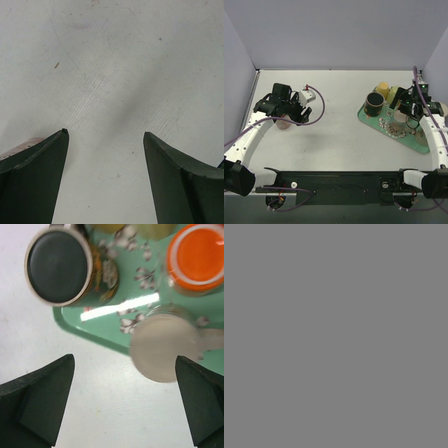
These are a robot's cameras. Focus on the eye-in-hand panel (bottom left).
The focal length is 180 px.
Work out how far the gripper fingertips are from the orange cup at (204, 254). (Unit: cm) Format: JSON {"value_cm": 16}
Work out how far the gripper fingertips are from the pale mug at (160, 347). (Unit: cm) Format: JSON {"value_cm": 6}
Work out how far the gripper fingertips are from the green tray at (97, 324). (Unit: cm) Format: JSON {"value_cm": 22}
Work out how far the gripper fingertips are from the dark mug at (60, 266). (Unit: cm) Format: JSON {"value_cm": 16}
